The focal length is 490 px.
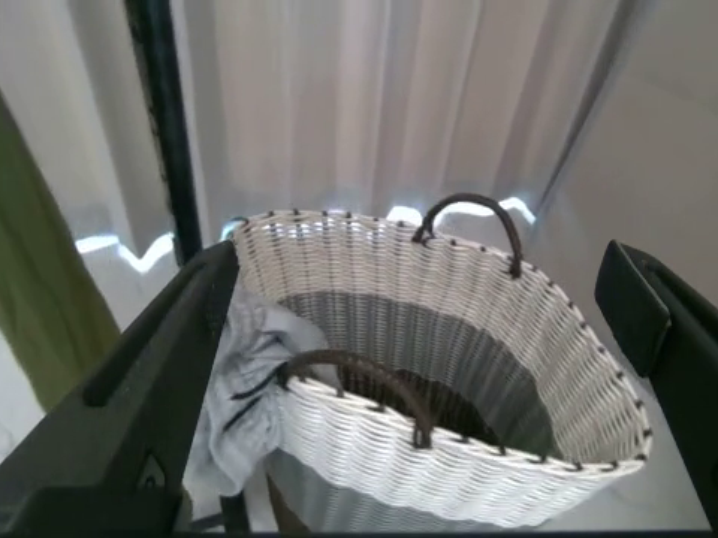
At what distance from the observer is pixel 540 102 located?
4.787 feet

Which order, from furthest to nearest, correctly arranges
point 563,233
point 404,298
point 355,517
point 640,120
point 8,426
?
point 563,233 > point 640,120 > point 8,426 > point 404,298 > point 355,517

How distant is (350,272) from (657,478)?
71.2cm

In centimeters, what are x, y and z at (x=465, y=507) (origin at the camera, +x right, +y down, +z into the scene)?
(10.7, 23.7, 47.3)

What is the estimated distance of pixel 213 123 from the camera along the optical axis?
1.123 metres

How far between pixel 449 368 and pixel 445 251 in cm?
22.0

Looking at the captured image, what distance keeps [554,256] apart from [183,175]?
1.079m

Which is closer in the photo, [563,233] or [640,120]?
[640,120]

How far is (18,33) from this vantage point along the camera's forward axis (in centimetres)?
94.5

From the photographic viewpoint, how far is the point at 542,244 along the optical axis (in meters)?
1.322

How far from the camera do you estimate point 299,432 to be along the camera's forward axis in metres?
0.478

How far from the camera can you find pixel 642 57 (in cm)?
101.4

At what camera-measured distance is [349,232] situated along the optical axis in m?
0.689

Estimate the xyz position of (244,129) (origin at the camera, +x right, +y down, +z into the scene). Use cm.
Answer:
(-27.9, -34.3, 119.9)

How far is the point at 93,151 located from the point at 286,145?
442mm

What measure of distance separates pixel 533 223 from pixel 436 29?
26.62 inches

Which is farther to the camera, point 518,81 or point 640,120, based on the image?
point 518,81

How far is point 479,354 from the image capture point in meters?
0.729

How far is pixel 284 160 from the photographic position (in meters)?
1.278

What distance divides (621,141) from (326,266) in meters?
0.793

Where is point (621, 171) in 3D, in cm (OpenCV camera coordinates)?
(60.6, -22.6, 108.1)

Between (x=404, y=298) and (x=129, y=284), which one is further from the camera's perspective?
(x=129, y=284)

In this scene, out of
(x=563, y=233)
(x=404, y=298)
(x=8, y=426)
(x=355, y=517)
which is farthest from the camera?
(x=563, y=233)
